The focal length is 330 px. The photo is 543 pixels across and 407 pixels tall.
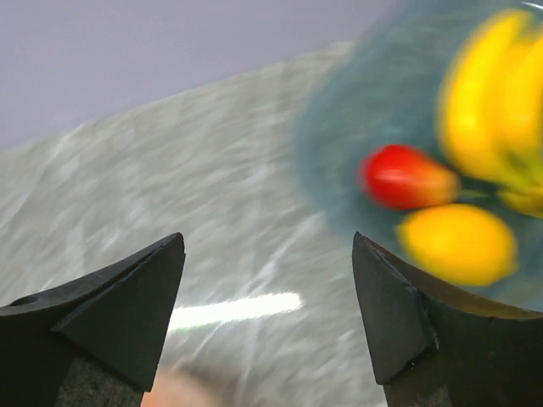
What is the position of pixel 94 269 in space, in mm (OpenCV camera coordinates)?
(-244, 89, 439)

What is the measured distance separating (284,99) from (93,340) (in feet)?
1.313

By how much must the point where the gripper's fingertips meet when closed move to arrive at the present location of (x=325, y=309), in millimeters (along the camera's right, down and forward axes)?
(54, 92, 195)

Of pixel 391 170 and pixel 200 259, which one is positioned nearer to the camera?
pixel 391 170

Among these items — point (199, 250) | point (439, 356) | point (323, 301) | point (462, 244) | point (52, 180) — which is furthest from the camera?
point (52, 180)

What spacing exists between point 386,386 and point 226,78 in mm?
454

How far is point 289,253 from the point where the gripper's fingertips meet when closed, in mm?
228

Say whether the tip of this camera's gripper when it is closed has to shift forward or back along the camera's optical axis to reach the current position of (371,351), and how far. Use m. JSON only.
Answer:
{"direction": "back", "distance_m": 0.032}

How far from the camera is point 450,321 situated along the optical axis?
0.062 meters

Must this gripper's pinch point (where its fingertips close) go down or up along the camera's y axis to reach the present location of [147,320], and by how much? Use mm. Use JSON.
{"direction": "down", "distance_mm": 21}

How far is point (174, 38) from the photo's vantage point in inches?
16.07

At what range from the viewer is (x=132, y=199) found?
0.457 meters

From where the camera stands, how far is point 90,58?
42.6 centimetres

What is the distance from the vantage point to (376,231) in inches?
13.94

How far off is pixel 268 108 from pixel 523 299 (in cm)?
34.7

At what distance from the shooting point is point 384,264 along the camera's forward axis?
105mm

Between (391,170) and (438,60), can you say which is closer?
(391,170)

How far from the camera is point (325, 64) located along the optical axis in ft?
1.434

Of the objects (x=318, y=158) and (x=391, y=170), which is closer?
(x=391, y=170)

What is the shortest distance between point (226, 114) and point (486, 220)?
334 millimetres

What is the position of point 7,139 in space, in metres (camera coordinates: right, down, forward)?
(-0.469, -0.108, 0.571)

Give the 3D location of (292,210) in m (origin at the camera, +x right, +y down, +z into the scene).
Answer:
(0.016, 0.010, 0.388)

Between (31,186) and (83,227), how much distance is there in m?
0.142

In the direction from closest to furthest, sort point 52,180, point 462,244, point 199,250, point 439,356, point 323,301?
1. point 439,356
2. point 462,244
3. point 323,301
4. point 199,250
5. point 52,180

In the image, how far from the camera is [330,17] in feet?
1.305

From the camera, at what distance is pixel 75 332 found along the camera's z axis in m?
0.072

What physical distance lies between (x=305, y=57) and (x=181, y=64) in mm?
169
